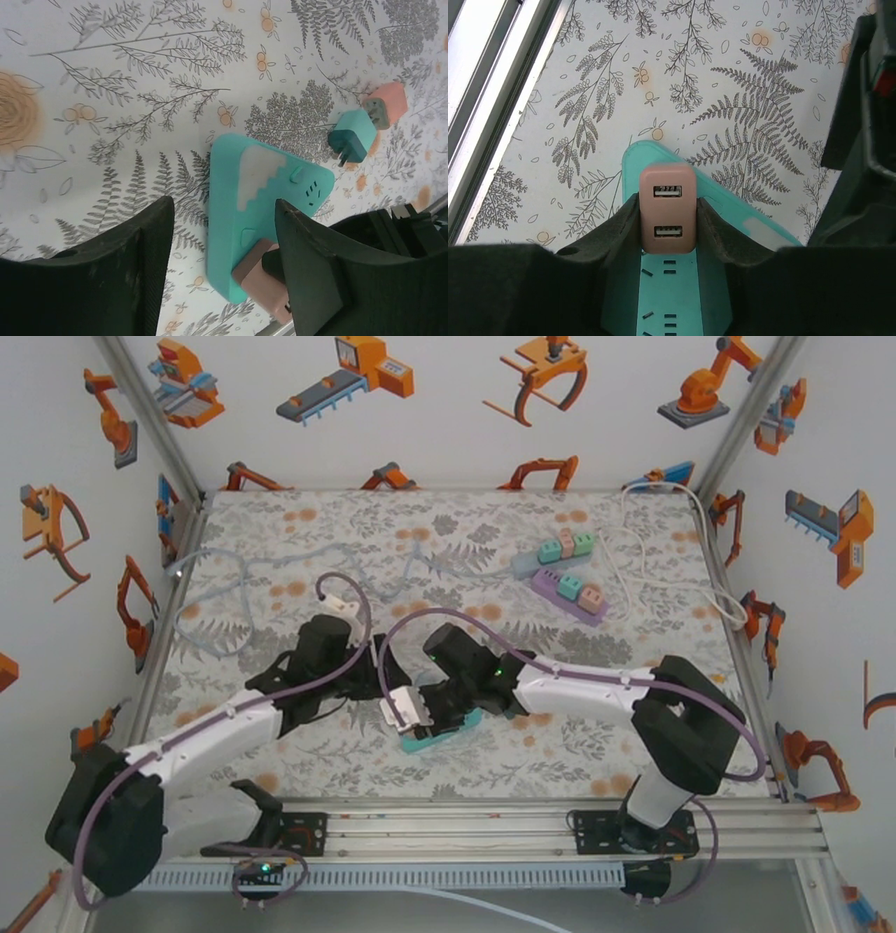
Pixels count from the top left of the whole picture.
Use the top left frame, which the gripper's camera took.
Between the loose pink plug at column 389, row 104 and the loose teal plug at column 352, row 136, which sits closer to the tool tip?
loose teal plug

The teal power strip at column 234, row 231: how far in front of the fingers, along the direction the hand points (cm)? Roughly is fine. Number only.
1

